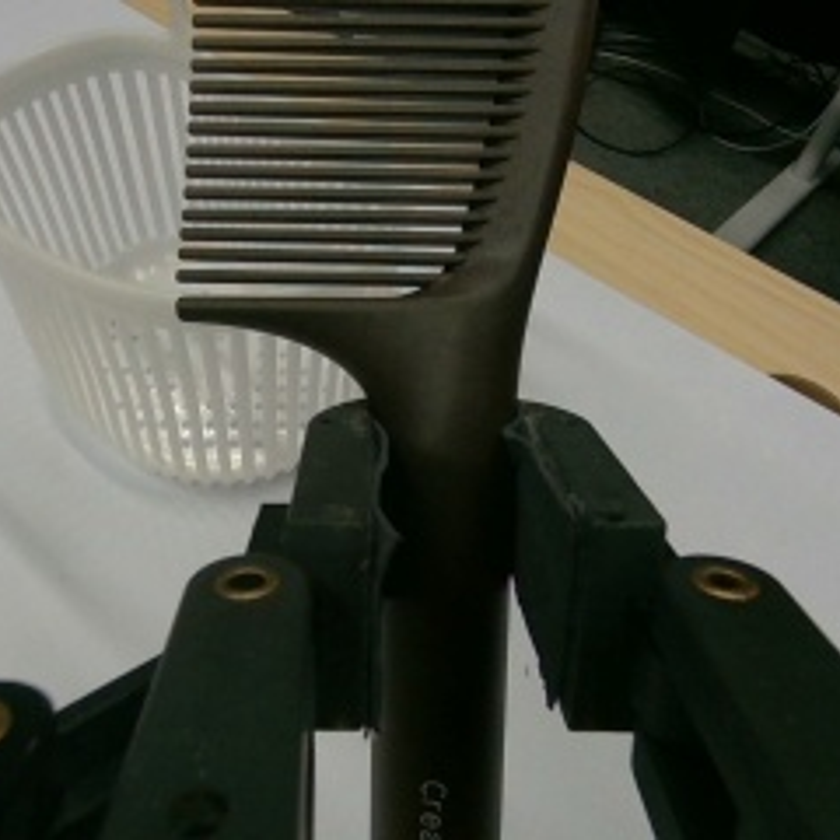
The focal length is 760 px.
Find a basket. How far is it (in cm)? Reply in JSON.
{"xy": [194, 397], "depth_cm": 20.9}
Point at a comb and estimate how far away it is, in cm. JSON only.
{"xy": [383, 110], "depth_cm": 8.1}
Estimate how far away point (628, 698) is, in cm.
7.5
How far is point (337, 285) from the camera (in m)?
0.082
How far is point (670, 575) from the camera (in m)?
0.069
